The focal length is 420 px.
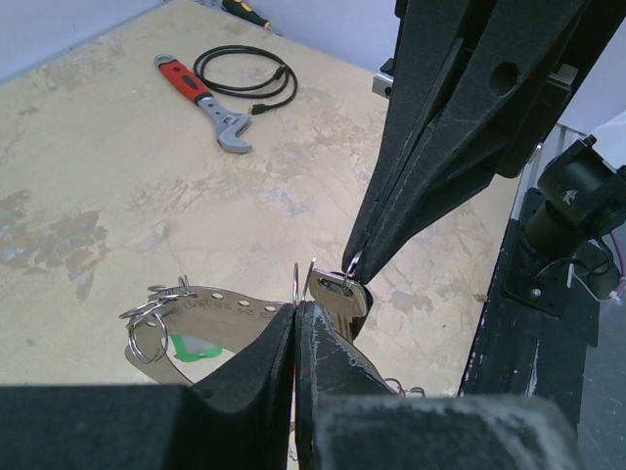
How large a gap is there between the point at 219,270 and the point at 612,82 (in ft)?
2.08

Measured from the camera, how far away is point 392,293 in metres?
0.46

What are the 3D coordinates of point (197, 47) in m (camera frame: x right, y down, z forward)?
(-0.196, -0.316, 0.715)

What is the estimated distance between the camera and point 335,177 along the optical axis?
562 millimetres

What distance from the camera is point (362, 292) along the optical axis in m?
0.15

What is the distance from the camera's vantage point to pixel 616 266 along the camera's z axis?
1.661 feet

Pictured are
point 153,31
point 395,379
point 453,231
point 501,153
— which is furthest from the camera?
point 153,31

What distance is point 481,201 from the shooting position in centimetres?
56.9

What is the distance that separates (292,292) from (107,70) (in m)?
0.47

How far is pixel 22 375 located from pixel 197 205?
0.24 metres

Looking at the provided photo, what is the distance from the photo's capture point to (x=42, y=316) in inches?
15.73

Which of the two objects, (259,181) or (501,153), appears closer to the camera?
(501,153)

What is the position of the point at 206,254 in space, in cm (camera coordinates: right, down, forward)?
(-11.6, 2.1, 46.4)

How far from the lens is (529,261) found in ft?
1.63

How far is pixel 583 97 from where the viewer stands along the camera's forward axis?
0.65 m

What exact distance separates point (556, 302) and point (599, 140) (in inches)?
7.19

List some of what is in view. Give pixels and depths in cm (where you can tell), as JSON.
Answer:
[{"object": "black coiled cable", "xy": [246, 78]}, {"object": "keyring", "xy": [218, 308]}, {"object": "green tag", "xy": [193, 347]}, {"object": "red-handled wrench", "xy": [207, 103], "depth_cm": 61.0}, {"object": "silver key", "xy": [341, 300], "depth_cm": 15.5}]

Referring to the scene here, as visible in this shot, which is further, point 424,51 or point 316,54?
point 316,54
